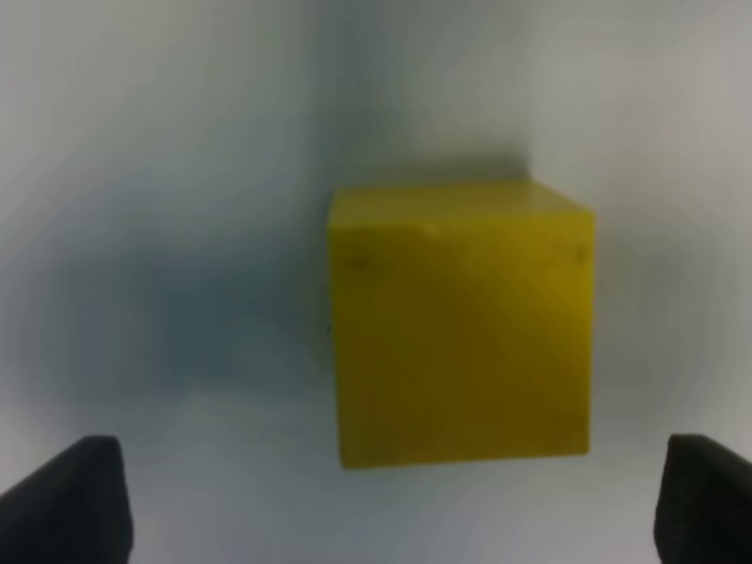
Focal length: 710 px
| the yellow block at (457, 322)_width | 4 cm |
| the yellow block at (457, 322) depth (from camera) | 11 cm |
